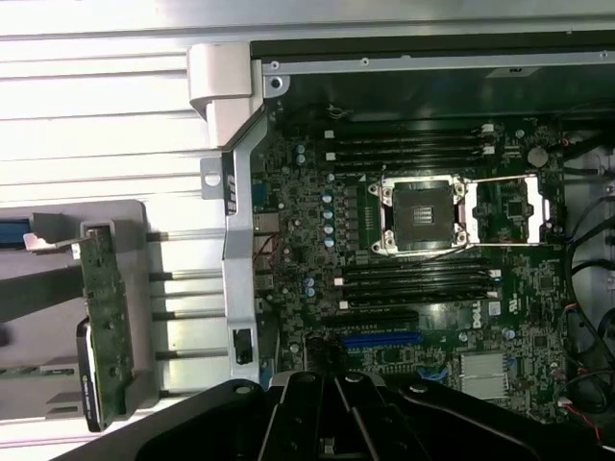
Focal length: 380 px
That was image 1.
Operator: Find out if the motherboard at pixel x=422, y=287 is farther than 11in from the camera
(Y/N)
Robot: Y
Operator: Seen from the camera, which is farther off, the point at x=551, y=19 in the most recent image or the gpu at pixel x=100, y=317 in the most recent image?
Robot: point at x=551, y=19 in the most recent image
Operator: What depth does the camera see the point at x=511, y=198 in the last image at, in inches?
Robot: 14.4
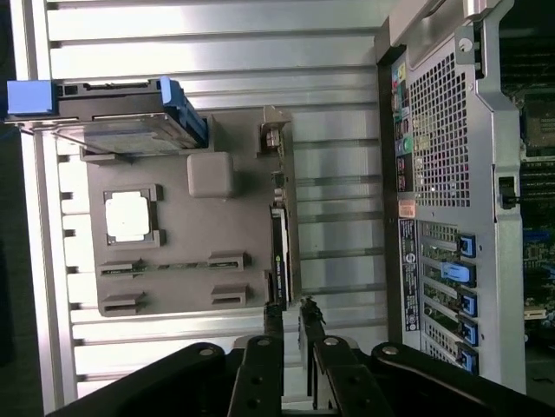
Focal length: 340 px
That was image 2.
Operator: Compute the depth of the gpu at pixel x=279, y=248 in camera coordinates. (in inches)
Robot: 11.5
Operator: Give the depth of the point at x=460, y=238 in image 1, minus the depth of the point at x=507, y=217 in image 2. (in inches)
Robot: 6.0
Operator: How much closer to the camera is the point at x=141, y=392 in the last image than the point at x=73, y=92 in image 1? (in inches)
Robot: 11.3
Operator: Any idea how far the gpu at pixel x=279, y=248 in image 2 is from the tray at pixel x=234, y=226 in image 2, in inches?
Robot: 3.5
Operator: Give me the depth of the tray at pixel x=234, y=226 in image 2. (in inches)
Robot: 14.4
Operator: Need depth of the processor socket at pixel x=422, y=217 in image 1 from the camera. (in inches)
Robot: 14.2
